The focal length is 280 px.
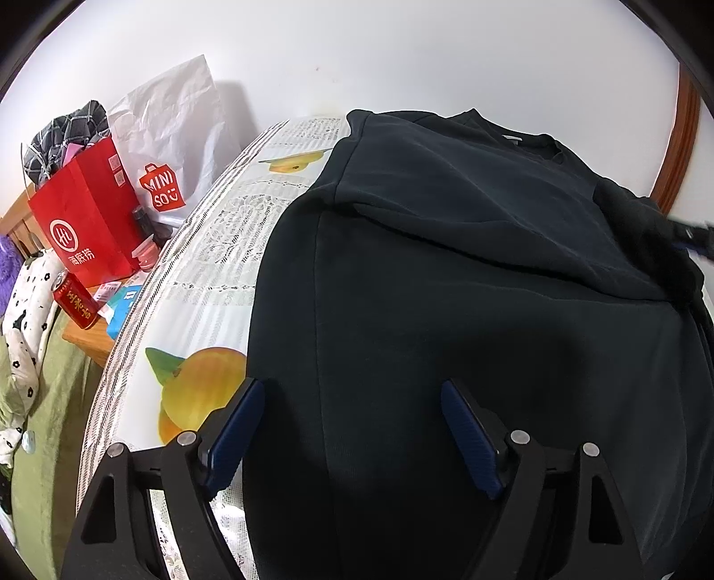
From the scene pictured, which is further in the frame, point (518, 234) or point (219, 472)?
point (518, 234)

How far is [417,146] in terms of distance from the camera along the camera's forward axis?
20.8 cm

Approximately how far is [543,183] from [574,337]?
0.184 m

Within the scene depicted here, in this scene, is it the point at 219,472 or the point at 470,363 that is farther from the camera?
the point at 470,363

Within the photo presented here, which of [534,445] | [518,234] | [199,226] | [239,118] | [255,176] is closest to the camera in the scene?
[534,445]

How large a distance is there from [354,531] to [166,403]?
4.27 inches

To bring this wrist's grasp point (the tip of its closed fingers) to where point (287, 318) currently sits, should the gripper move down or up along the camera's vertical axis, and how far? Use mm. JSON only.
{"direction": "up", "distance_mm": 30}

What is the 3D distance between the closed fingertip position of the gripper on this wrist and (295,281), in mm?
60

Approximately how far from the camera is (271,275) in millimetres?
147

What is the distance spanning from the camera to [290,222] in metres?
0.167

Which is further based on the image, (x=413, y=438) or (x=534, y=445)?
(x=413, y=438)

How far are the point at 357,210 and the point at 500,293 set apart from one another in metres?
0.101

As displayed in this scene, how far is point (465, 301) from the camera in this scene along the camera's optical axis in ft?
0.439

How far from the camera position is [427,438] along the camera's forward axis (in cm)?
10.1

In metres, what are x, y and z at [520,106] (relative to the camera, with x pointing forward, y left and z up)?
(0.325, -0.300, 0.365)

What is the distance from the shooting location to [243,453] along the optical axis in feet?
0.270

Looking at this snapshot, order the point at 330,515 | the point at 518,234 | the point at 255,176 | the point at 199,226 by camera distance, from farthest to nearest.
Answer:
1. the point at 255,176
2. the point at 199,226
3. the point at 518,234
4. the point at 330,515

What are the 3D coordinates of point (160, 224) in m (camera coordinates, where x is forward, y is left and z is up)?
(0.419, 0.373, 0.164)

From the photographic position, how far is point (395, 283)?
14.3cm

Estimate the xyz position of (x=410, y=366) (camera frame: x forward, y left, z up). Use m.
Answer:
(0.119, -0.025, -0.025)

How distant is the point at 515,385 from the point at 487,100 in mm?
486

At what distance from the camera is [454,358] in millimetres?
120

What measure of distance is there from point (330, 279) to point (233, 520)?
5.01 inches

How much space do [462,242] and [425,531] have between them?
0.148 metres

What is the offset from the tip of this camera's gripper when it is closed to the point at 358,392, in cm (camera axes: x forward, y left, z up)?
(-1.6, -0.2, -0.1)

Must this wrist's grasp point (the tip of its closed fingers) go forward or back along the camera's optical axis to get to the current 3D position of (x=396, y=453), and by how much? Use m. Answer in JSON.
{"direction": "back", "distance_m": 0.032}

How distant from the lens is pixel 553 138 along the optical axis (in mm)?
319
